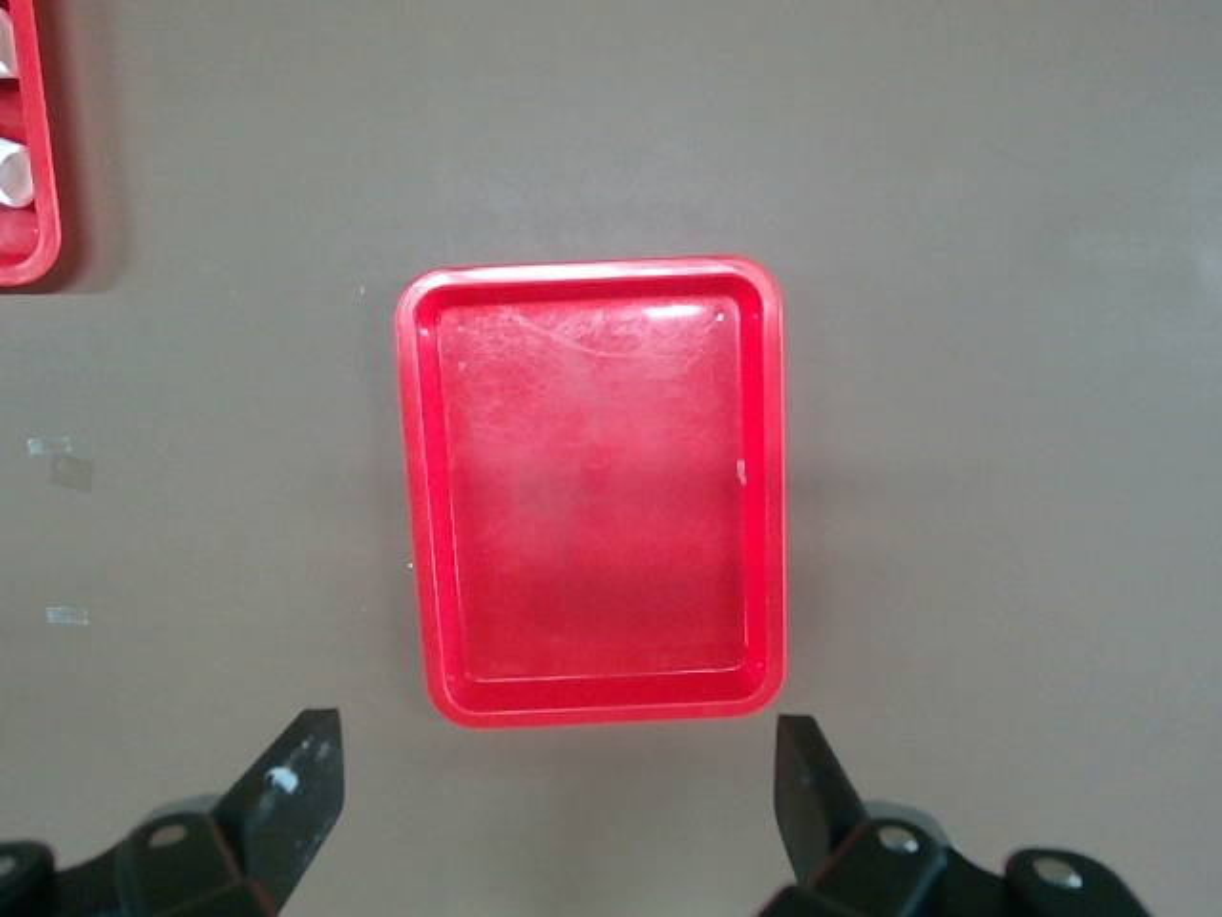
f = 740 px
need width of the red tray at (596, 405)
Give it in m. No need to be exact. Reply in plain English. Approximately 0.26 m.
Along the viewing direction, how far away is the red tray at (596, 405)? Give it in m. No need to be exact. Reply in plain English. About 0.55 m.
